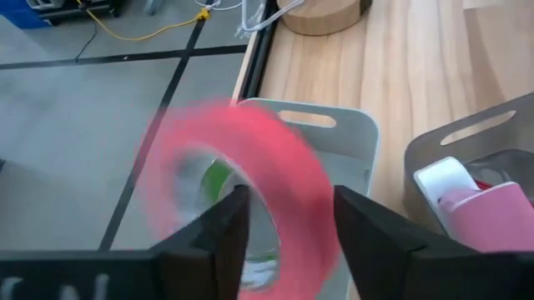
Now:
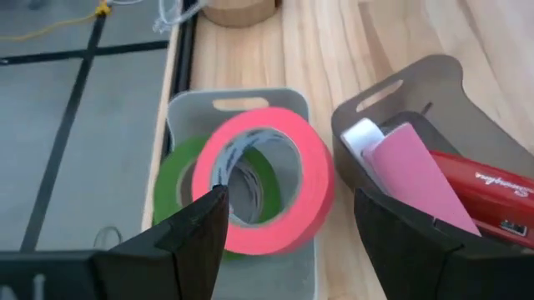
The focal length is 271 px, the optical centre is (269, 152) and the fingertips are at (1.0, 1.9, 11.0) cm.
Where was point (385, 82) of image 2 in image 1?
[489, 113]
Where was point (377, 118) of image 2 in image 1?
[469, 155]
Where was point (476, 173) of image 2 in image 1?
out of view
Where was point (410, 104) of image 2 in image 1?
[521, 142]
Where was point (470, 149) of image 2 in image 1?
out of view
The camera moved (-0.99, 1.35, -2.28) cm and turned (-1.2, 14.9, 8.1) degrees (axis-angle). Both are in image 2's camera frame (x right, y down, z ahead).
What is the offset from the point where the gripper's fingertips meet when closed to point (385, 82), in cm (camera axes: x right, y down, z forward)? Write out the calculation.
Same point in image 1: (489, 113)
Lens distortion: small, but the shift is too small to rely on once the turn is undone
Depth by eye ≈ 24.9 cm
Right of the camera ≈ 10.8 cm
Down from the camera ≈ -6.5 cm
From the fingertips = (right, down, depth) − fingertips = (10.8, -6.5, 24.9) − (1.0, 1.9, 11.0) = (9.8, -8.4, 13.9) cm
Is that point where the fingertips would close? no
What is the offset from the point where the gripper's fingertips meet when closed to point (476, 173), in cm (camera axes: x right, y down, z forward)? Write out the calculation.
Same point in image 1: out of view, so can't triangulate
Depth by eye ≈ 21.0 cm
Right of the camera ≈ 16.2 cm
Down from the camera ≈ 1.6 cm
From the fingertips = (right, down, depth) − fingertips = (16.2, 1.6, 21.0) − (1.0, 1.9, 11.0) = (15.2, -0.3, 10.0) cm
Is that point where the fingertips would close? no
